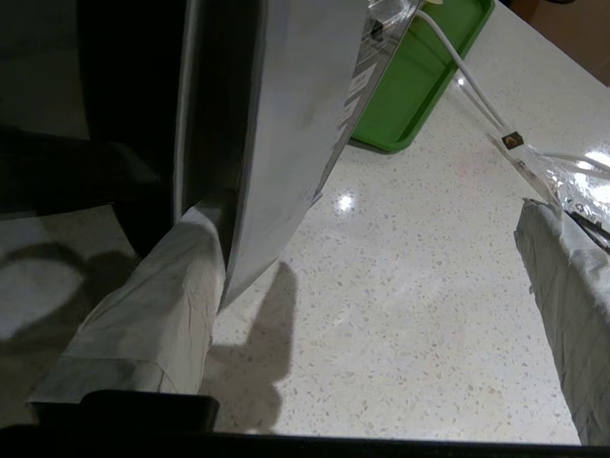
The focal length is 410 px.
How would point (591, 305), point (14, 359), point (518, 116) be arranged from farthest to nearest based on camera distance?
point (518, 116), point (14, 359), point (591, 305)

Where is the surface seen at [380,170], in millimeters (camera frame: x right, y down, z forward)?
(65, -50, 347)

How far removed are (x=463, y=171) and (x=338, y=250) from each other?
16.9 cm

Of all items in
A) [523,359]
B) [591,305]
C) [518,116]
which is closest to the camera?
[591,305]

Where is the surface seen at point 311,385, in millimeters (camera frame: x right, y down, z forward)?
(4, 96, 251)

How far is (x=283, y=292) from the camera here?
27.4cm

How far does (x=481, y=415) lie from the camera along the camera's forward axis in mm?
284

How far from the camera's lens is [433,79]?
0.409m

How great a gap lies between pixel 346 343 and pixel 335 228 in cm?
8.5

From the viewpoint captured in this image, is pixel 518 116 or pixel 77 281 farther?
pixel 518 116

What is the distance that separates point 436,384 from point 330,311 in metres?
0.094

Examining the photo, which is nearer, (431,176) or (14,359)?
(14,359)

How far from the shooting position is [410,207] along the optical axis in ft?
1.117

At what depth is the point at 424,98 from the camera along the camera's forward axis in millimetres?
395

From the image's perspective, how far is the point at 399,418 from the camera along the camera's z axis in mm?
262

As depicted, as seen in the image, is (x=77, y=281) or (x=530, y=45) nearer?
(x=77, y=281)

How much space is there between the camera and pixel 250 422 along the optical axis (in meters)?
0.235

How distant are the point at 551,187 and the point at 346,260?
0.839ft

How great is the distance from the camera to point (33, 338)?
23.5cm

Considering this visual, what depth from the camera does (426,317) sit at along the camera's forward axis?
0.994 feet

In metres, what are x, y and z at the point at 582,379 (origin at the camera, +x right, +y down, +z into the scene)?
(0.063, 0.034, 0.086)

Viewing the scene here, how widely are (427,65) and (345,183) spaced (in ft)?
0.603

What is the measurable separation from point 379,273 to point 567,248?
0.671 feet
